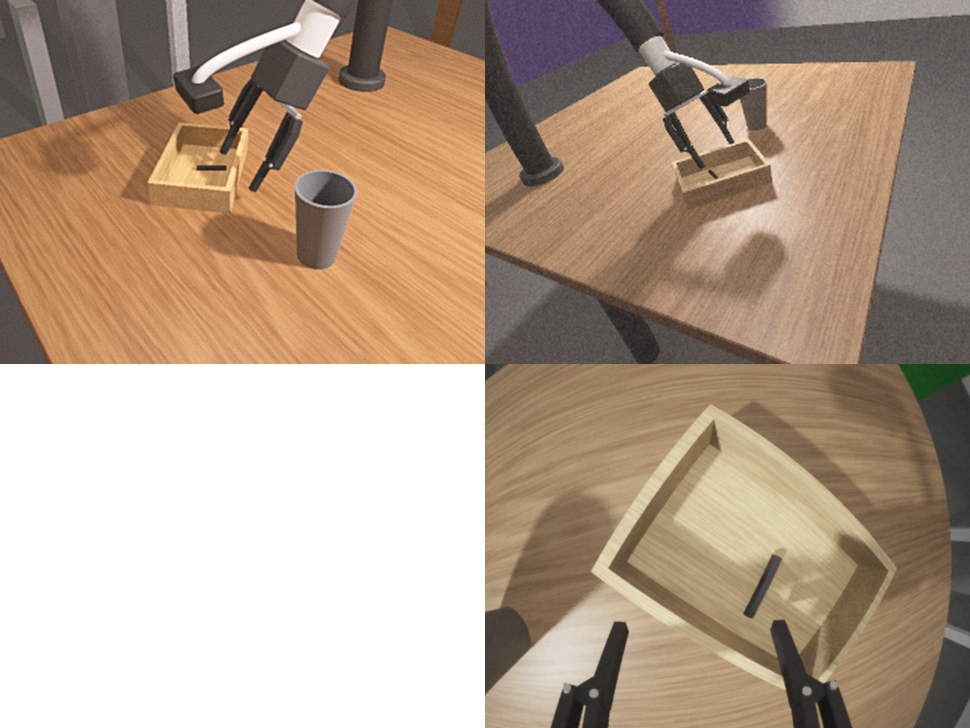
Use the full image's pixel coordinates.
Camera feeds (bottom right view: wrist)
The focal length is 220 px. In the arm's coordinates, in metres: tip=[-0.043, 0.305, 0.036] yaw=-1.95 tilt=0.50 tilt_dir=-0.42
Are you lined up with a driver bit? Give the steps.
Driver bit: at (762, 586)
Where the gripper would land: (698, 616)
Gap right in the image ≈ 0.040 m
Gap up in the image ≈ 0.021 m
Image right, in the arm's axes = (cos(yaw), sin(yaw)) = (cos(-1.95), sin(-1.95)) = (-0.370, -0.929)
Image up, in the arm's axes = (-sin(yaw), cos(yaw)) = (0.929, -0.370)
Move = gap right · image right + gap up · image up = 0.040 · (-0.370, -0.929) + 0.021 · (0.929, -0.370) = (0.005, -0.045) m
Goal = tip + move = (-0.043, 0.305) + (0.005, -0.045) = (-0.038, 0.260) m
Distance to move = √(0.005² + (-0.045)²) = 0.045 m
Lined up (within 0.02 m)? 0.045 ≥ 0.02, so no
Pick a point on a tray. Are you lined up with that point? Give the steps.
Tray: at (734, 548)
Where the gripper would land: (698, 616)
Gap right in the image ≈ 0.023 m
Gap up in the image ≈ 0.046 m
Image right, in the arm's axes = (cos(yaw), sin(yaw)) = (cos(-1.95), sin(-1.95)) = (-0.370, -0.929)
Image up, in the arm's axes = (-sin(yaw), cos(yaw)) = (0.929, -0.370)
Move = gap right · image right + gap up · image up = 0.023 · (-0.370, -0.929) + 0.046 · (0.929, -0.370) = (0.034, -0.038) m
Goal = tip + move = (-0.043, 0.305) + (0.034, -0.038) = (-0.009, 0.267) m
Distance to move = √(0.034² + (-0.038)²) = 0.051 m
Lined up (within 0.02 m)? 0.051 ≥ 0.02, so no
